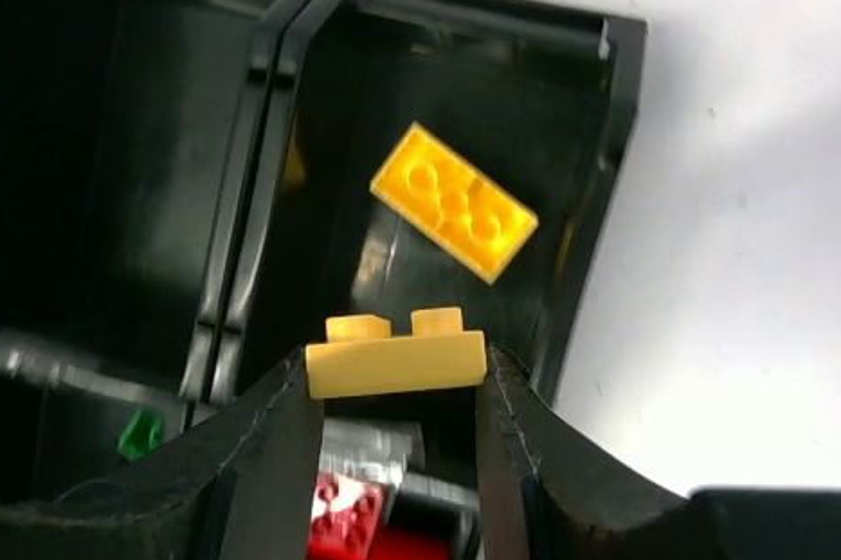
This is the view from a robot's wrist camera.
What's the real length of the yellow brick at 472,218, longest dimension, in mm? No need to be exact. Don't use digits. Sixty-five millimetres.
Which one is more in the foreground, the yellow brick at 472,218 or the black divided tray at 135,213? The yellow brick.
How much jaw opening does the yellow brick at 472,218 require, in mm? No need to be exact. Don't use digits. Thirty-three millimetres.
